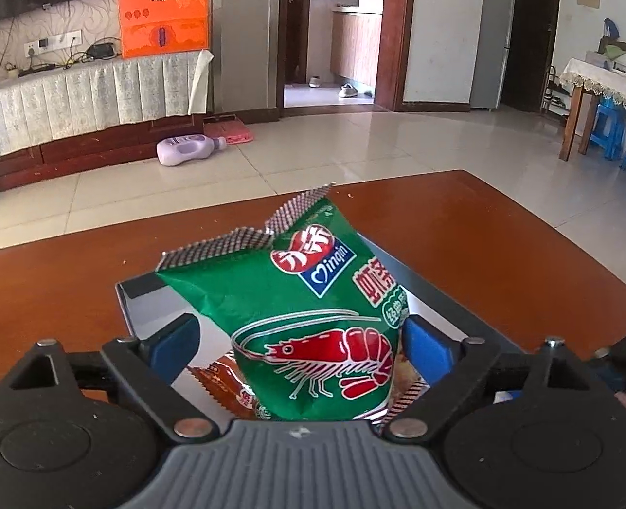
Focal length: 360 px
What is the direct line distance between the spot at pixel (181, 230) and the spot at pixel (196, 157) in feet? Digits only.
4.5
Distance of the spot at pixel (196, 157) from camera < 2.5ft? (Y/N)
N
If you stretched a string from the spot at pixel (371, 166) straight to the spot at pixel (106, 23), how long would it be in feet? Digits only.
5.3
Next, the distance between the spot at pixel (277, 312) and the spot at pixel (466, 150). I need it in feet. Digits only.
7.2
how far away is the spot at pixel (106, 23) from the camera in this shot
I need it in feet. Digits only.
4.6
From where this photo was taken, how far away is the spot at pixel (371, 166) in feet? Digits only.
5.4
How far from the camera would you say the spot at pixel (277, 312) is in feet? Digits only.
0.4
